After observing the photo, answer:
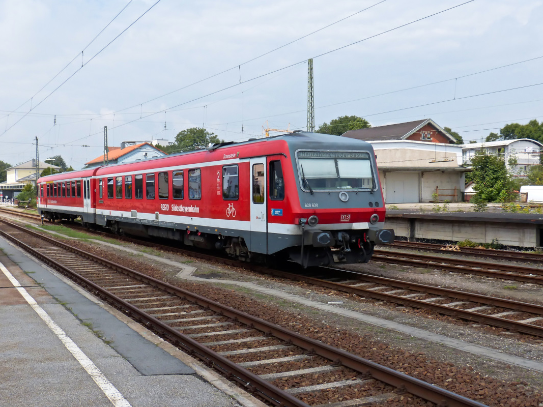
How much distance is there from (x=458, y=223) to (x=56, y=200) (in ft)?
79.5

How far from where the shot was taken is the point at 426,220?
20150 millimetres

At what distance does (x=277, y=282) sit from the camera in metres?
11.4

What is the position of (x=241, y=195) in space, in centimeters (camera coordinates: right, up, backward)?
(-73, 21, -1236)

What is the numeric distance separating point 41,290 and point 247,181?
202 inches

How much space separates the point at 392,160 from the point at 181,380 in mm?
46465

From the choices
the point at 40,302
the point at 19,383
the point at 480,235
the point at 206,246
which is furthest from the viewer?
the point at 480,235

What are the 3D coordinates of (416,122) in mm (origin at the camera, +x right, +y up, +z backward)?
(16351, 9156, -56637)

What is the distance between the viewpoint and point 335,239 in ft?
36.2

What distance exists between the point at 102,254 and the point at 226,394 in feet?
41.5

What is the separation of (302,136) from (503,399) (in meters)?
7.64

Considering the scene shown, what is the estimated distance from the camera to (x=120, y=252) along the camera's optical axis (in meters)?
16.8

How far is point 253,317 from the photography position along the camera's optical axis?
24.3 ft

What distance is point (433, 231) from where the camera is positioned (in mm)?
19810

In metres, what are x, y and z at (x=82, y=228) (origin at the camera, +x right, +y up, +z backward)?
(-10.82, -1.44, -28.29)

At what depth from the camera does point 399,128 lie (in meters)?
57.4

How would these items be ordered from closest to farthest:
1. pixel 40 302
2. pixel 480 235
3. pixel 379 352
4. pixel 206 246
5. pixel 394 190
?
pixel 379 352 < pixel 40 302 < pixel 206 246 < pixel 480 235 < pixel 394 190

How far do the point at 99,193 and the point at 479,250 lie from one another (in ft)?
54.0

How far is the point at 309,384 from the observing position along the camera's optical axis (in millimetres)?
5169

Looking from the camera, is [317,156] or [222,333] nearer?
[222,333]

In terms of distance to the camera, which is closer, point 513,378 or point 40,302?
point 513,378

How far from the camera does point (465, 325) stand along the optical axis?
7.66 m
